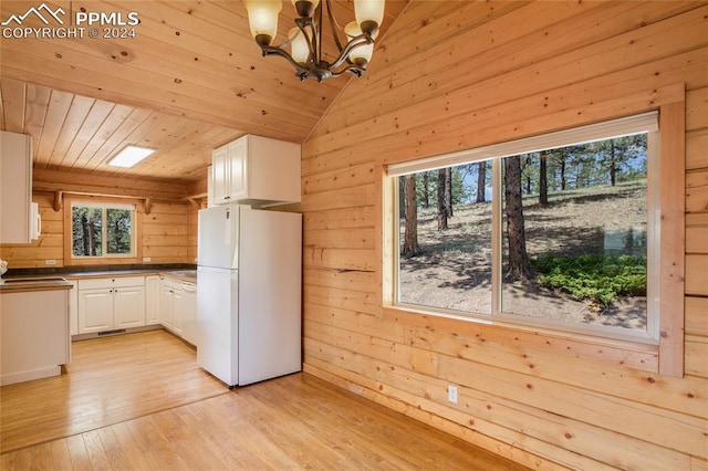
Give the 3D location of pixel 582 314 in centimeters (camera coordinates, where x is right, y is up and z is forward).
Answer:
(130, -45, 204)

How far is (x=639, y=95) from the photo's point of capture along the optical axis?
1744 millimetres

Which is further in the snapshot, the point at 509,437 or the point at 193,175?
the point at 193,175

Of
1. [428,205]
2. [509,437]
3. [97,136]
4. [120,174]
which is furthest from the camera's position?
[120,174]

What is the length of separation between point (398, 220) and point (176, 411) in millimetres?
2352

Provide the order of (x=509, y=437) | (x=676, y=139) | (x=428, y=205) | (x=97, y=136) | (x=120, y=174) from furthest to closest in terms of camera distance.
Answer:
(x=120, y=174) → (x=97, y=136) → (x=428, y=205) → (x=509, y=437) → (x=676, y=139)

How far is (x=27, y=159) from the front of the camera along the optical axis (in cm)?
332

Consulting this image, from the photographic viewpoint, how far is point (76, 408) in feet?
9.40

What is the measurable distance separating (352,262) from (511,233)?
1401 millimetres

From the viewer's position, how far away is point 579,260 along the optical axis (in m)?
2.08

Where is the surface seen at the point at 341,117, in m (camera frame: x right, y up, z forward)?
(-0.12, 1.13, 3.44)

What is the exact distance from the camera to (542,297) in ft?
7.24

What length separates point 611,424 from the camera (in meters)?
1.83

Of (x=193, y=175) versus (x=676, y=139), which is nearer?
(x=676, y=139)

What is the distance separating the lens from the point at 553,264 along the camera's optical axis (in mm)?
2182

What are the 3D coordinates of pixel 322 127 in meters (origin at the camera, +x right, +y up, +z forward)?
(-0.32, 1.10, 3.64)

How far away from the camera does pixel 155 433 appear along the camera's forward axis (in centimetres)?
248

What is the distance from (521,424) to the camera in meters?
2.15

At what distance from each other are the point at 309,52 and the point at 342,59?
19 cm

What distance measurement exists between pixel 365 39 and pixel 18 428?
3442 mm

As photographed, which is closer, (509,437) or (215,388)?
(509,437)

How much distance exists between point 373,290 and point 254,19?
7.05 ft

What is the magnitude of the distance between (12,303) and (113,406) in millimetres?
1589
